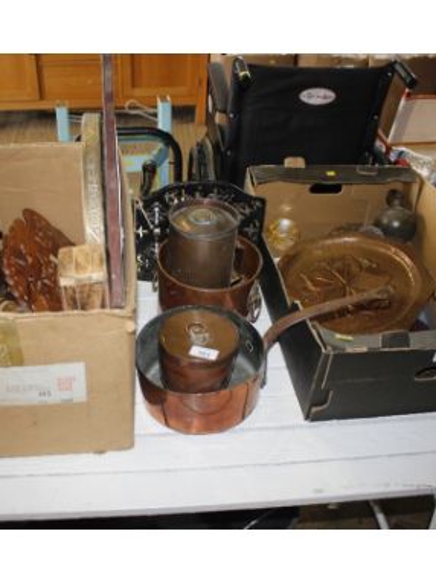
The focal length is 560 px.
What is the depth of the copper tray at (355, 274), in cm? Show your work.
Edge pixels: (283, 285), (433, 286)
True span ≈ 30.6 cm
Span in the image = sqrt((433 - 283)^2 + (286 - 285)^2) = 150 px
Distance from the camera = focal length * true span / span in the image = 560 * 30.6 / 150 = 114.2 cm
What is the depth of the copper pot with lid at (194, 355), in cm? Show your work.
Edge pixels: (199, 307), (199, 393)
True span ≈ 14.0 cm
Span in the image = 393 - 307 = 86 px
Distance from the camera = focal length * true span / span in the image = 560 * 14.0 / 86 = 91.2 cm
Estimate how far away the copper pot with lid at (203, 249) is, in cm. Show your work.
Edge pixels: (203, 198), (203, 288)
True span ≈ 16.6 cm
Span in the image = 288 - 198 = 90 px
Distance from the camera = focal length * true span / span in the image = 560 * 16.6 / 90 = 103.3 cm
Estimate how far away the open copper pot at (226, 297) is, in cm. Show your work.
Edge pixels: (156, 272), (260, 272)
True span ≈ 19.7 cm
Span in the image = 260 - 156 = 104 px
Distance from the camera = focal length * true span / span in the image = 560 * 19.7 / 104 = 106.1 cm
